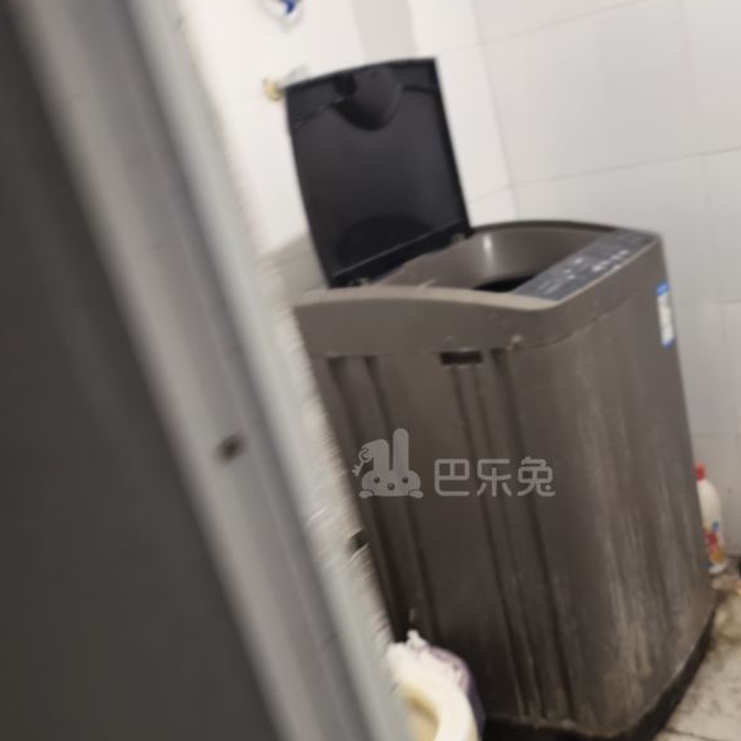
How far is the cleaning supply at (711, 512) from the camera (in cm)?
214.8
